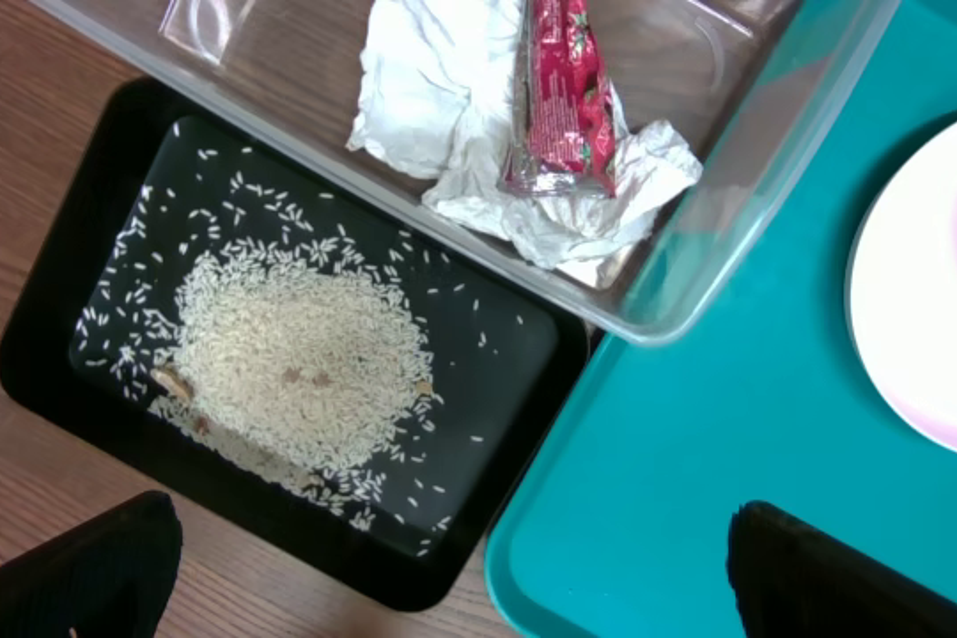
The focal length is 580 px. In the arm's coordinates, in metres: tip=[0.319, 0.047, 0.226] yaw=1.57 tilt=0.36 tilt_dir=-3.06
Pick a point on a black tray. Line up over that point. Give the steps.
Black tray: pixel (381, 569)
Where the gripper would land: (469, 342)
Error right in the image ≈ -0.049 m
Error up in the image ≈ -0.132 m
Image right, in the arm's axes = (cos(yaw), sin(yaw)) = (cos(1.57), sin(1.57)) = (0.001, 1.000)
Image up, in the arm's axes = (-sin(yaw), cos(yaw)) = (-1.000, 0.001)
Move = error right × image right + error up × image up = -0.049 × (0.001, 1.000) + (-0.132) × (-1.000, 0.001) = (0.132, -0.049) m
New position = tip + move = (0.319, 0.047) + (0.132, -0.049) = (0.451, -0.002) m
Length of the move = √(0.132² + (-0.049)²) = 0.141 m
Already lined up (within 0.02 m)? 0.141 ≥ 0.02, so no
